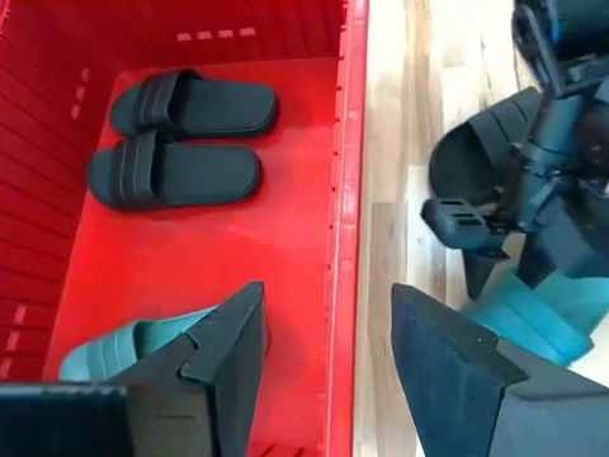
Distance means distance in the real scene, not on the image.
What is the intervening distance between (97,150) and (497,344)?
658 millimetres

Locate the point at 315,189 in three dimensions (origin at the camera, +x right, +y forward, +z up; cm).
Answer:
(1.4, 53.9, 5.0)

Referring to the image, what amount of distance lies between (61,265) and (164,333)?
19.2 cm

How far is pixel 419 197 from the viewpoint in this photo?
0.521 m

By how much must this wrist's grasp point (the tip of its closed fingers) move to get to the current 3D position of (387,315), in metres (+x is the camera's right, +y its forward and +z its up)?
(0.090, 0.379, -0.083)

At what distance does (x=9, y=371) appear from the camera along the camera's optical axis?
1.534ft

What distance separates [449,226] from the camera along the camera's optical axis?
33.7 cm

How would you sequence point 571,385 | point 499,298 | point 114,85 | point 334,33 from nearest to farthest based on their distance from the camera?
point 571,385 < point 499,298 < point 334,33 < point 114,85

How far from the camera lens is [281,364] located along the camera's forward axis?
48.5 centimetres

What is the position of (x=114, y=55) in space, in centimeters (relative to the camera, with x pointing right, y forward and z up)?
(-29.0, 62.1, 26.5)

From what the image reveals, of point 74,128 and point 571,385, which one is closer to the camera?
point 571,385

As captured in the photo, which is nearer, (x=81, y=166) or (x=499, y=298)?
(x=499, y=298)

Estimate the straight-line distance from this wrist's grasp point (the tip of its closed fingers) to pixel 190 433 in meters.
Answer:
0.061

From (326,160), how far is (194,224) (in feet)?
0.653

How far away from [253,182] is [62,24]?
1.103ft

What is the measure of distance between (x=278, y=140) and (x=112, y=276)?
0.973 ft

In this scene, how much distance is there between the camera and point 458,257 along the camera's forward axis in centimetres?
49.1

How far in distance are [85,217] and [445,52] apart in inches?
22.22

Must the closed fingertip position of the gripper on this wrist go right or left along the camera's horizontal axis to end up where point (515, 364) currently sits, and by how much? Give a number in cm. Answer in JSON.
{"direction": "right", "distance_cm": 2.5}

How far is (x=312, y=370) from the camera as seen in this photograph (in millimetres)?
475

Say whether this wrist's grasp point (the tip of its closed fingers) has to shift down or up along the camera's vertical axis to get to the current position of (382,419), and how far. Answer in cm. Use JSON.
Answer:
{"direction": "down", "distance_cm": 19.4}

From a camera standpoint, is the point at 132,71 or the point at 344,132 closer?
the point at 344,132

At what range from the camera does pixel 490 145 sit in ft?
1.482

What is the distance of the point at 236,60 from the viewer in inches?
24.20

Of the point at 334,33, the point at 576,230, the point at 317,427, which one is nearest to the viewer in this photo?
the point at 576,230

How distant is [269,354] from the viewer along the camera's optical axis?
1.615 ft

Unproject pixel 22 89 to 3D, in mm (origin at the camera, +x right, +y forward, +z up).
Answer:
(-343, 490, 169)
